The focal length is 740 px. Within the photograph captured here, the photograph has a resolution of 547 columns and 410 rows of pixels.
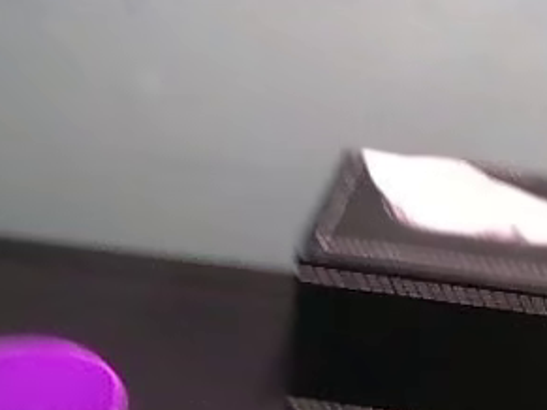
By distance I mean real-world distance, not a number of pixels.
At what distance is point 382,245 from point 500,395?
3.40 inches

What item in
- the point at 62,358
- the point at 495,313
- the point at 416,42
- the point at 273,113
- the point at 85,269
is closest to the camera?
the point at 62,358

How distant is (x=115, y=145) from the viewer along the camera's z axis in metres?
0.785

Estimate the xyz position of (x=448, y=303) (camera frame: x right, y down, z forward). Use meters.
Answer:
(0.074, 0.042, 0.306)

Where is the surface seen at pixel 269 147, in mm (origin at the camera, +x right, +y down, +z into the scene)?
(-2, -55, 741)

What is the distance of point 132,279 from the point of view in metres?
0.479

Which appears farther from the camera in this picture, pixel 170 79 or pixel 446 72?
pixel 170 79

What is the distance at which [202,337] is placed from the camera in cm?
42.3

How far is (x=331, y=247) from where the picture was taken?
0.320 m

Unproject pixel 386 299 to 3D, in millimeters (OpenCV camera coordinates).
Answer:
(49, 41, 313)

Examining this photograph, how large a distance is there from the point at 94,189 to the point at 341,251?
0.542 metres

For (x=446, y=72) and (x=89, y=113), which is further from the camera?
(x=89, y=113)

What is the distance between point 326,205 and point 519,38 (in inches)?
14.51

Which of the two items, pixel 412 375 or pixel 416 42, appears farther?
pixel 416 42

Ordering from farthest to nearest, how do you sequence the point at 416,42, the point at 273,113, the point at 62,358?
the point at 273,113 > the point at 416,42 > the point at 62,358

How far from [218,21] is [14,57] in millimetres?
220

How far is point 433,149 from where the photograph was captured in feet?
2.289

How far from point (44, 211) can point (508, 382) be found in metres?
0.638

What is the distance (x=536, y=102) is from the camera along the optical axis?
657 millimetres

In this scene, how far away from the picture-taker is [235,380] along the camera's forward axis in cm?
38.7

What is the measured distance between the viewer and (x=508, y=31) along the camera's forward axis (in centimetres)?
64.1

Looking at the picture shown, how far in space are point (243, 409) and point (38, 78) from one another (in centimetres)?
51.8

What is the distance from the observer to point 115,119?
0.773 m
